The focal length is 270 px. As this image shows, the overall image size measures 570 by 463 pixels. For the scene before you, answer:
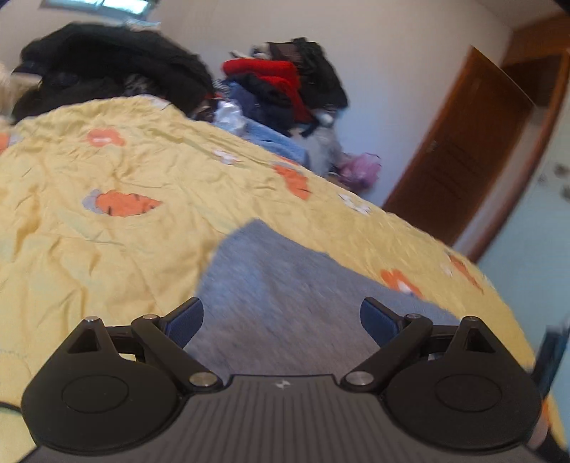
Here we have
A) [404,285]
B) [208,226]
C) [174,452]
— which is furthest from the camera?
[404,285]

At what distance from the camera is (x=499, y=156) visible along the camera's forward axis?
185.2cm

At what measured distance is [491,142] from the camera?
1828 millimetres

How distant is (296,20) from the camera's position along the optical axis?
1.82m

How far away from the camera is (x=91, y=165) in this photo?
11.20 inches

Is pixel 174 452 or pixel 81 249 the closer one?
pixel 174 452

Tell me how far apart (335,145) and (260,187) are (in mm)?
1582

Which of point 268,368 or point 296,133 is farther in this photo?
point 296,133

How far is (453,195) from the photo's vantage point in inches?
84.63

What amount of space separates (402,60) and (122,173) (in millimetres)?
2436

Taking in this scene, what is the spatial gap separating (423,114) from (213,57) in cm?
203.9

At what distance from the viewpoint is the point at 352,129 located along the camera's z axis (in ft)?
7.12

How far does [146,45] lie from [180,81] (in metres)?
0.17

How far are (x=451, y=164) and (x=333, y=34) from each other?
1598mm

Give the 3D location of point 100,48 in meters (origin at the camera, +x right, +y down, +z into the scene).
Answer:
(-0.501, -0.520, 0.462)

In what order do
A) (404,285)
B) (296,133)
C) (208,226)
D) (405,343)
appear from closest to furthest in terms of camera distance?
(405,343)
(208,226)
(404,285)
(296,133)

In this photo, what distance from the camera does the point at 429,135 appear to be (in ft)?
6.54

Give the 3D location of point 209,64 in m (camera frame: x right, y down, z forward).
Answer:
(-0.714, -1.681, 2.142)

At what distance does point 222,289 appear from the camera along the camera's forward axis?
0.749ft

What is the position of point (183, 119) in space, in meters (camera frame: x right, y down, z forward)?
(-0.247, -0.292, 0.589)

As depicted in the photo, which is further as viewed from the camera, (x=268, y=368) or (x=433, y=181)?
(x=433, y=181)

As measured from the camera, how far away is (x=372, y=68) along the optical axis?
1.89 metres

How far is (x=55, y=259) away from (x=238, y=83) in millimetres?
1690
